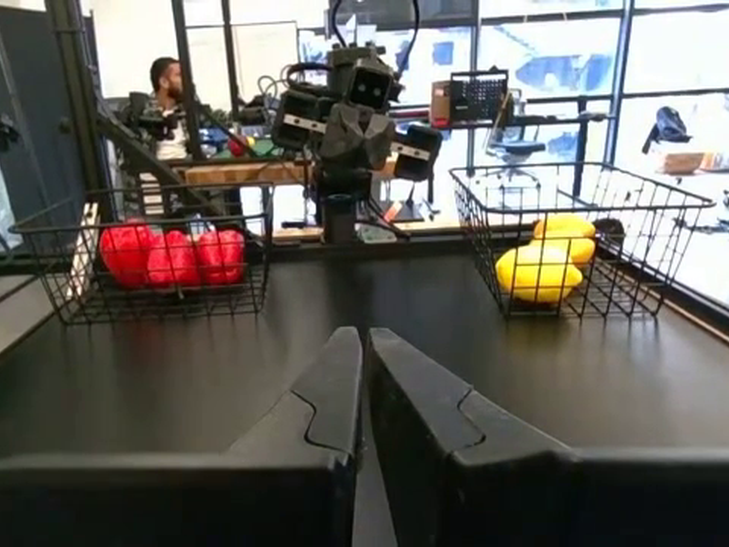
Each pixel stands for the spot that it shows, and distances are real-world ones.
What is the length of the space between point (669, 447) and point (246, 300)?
0.448 metres

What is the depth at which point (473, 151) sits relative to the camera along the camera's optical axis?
12.015ft

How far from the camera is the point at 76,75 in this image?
2.261 ft

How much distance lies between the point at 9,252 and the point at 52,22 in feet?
1.185

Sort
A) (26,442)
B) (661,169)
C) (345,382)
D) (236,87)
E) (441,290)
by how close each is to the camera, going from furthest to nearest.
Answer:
1. (661,169)
2. (236,87)
3. (441,290)
4. (26,442)
5. (345,382)

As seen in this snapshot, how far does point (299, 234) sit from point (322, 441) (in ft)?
2.499

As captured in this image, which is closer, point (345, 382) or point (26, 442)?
point (345, 382)

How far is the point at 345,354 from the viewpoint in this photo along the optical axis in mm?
91

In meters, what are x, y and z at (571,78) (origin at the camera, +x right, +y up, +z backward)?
(1.505, 1.424, -3.688)

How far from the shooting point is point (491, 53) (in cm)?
362.8

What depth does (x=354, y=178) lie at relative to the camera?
737mm

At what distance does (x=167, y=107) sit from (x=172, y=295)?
1.882 metres

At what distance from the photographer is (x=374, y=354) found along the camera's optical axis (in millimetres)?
94

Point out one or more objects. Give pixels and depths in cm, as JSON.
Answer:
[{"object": "person", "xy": [164, 79], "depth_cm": 225.5}]

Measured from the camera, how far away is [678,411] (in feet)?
1.294

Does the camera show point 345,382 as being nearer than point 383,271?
Yes

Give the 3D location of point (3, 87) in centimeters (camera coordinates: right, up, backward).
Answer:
(-195.9, 101.1, -250.6)

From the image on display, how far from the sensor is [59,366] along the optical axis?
1.479ft
